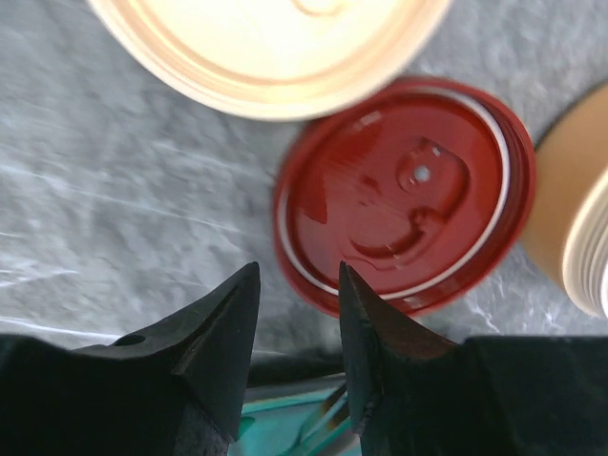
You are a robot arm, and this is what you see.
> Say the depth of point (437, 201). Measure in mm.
176 millimeters
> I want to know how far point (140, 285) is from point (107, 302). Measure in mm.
19 millimeters
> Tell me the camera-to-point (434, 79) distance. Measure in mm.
149 millimeters
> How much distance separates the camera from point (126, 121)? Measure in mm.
140 millimeters
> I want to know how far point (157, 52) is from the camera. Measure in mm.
116 millimeters
